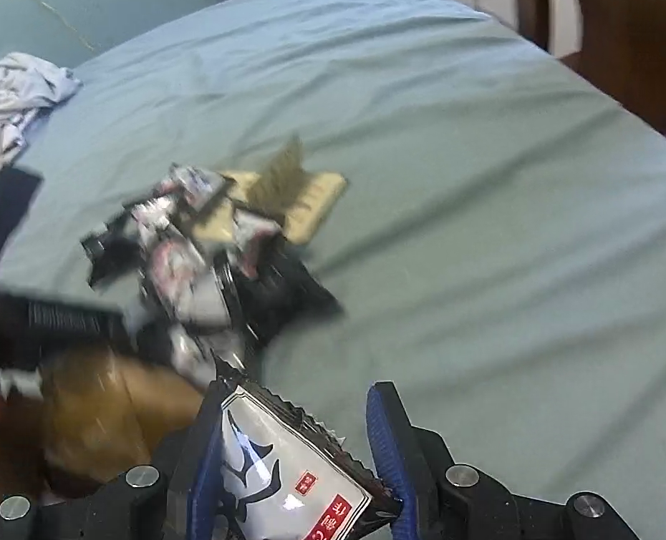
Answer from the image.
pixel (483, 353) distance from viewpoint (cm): 24.1
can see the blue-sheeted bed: yes
